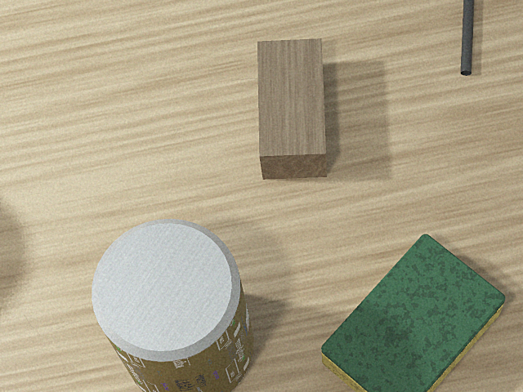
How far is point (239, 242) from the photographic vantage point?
2.475 feet

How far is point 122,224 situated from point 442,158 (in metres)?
0.194

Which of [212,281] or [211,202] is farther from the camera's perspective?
[211,202]

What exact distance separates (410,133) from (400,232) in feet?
0.210

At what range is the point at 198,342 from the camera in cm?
61.9

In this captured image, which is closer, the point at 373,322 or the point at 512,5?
the point at 373,322

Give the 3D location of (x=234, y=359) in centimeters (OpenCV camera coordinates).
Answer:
(-1.4, 8.6, 67.5)

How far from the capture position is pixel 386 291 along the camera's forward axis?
2.317ft

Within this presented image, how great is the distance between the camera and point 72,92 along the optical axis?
0.798 metres

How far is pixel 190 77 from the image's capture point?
2.616 feet

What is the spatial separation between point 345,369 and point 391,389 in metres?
0.027

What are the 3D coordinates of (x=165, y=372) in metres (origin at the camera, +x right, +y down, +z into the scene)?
(-0.048, 0.088, 0.641)

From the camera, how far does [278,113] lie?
0.746 m

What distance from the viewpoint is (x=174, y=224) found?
2.107 ft

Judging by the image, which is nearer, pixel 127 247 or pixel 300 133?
pixel 127 247

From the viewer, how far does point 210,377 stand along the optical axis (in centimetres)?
66.8

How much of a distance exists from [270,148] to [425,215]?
0.328 feet
